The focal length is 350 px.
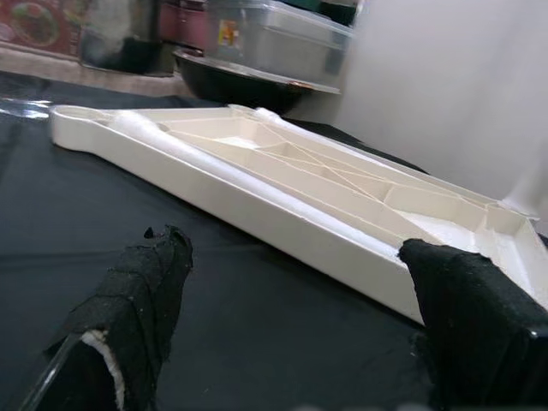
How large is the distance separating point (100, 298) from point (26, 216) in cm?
22.2

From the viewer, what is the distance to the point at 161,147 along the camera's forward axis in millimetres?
308

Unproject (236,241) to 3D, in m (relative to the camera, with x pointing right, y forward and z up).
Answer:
(-0.029, 0.249, -0.026)

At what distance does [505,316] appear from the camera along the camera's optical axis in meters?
0.063

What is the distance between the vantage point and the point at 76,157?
33.3cm

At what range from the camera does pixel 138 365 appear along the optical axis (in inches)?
2.66

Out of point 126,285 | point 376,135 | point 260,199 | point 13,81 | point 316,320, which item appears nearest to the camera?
point 126,285

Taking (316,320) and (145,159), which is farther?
(145,159)

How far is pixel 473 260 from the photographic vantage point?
78mm

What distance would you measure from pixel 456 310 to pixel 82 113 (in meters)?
0.381

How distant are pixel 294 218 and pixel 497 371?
0.564 ft

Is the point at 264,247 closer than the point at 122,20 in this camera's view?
Yes

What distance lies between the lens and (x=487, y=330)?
2.61 inches

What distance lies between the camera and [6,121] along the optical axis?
0.372 meters

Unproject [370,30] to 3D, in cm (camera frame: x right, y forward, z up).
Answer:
(21.3, 78.7, 40.0)

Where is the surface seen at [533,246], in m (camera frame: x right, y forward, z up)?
(0.235, 0.317, -0.037)

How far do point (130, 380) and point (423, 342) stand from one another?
6.9cm

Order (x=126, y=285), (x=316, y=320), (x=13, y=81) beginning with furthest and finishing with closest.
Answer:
1. (x=13, y=81)
2. (x=316, y=320)
3. (x=126, y=285)

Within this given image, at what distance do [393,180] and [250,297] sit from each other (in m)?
0.253

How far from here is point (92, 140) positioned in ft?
1.084

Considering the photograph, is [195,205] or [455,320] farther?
[195,205]

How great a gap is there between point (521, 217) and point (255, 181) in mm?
295

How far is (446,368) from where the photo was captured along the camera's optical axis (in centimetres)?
7.8
